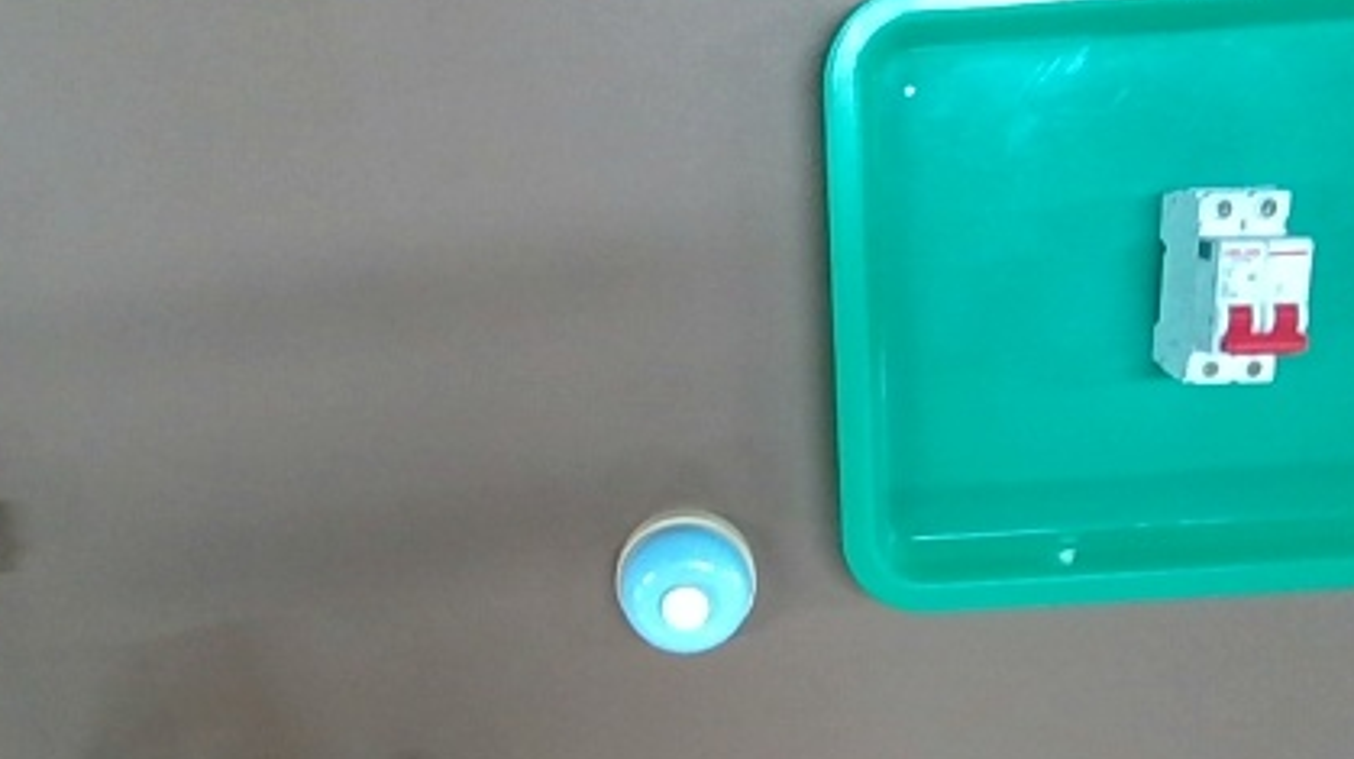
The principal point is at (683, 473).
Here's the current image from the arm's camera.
### With axes x right, y down, z forward, give the vector in inches that goes from the camera to the white rectangular circuit breaker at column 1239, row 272.
(8.4, -3.0, 18.7)

